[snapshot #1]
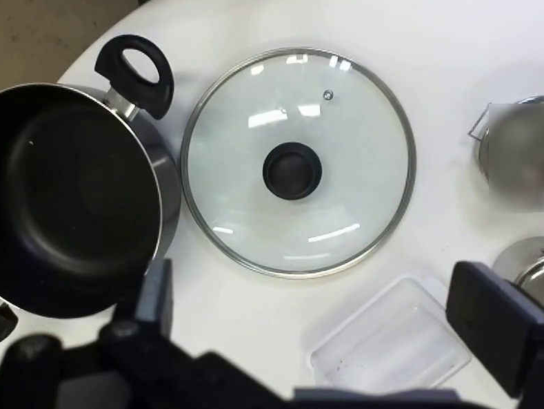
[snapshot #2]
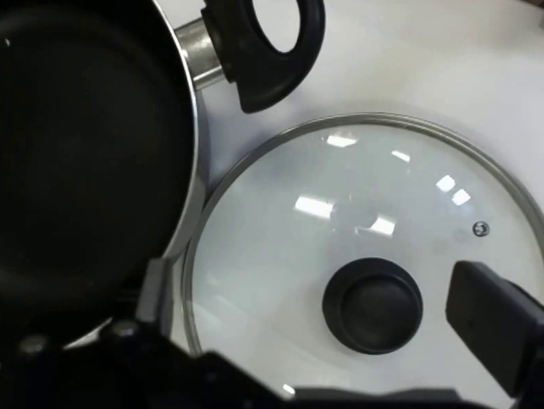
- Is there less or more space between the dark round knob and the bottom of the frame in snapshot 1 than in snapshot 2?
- More
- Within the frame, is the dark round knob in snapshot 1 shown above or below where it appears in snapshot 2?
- Above
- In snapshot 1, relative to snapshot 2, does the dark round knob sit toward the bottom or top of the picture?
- Top
